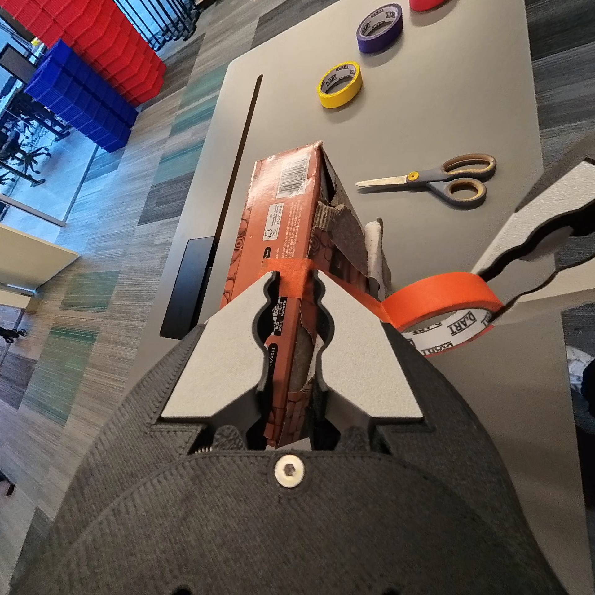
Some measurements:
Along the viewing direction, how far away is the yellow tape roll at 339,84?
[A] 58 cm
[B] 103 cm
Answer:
A
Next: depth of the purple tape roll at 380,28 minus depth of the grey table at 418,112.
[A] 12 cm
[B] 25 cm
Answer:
A
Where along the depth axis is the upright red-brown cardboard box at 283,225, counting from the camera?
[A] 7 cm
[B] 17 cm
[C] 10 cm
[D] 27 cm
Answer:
B
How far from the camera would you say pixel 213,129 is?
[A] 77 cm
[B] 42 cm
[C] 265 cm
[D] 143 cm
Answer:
A
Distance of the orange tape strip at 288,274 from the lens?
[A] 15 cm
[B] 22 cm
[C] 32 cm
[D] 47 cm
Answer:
A
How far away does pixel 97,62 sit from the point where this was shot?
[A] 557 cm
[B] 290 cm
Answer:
B
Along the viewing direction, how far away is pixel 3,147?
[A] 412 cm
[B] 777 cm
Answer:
A
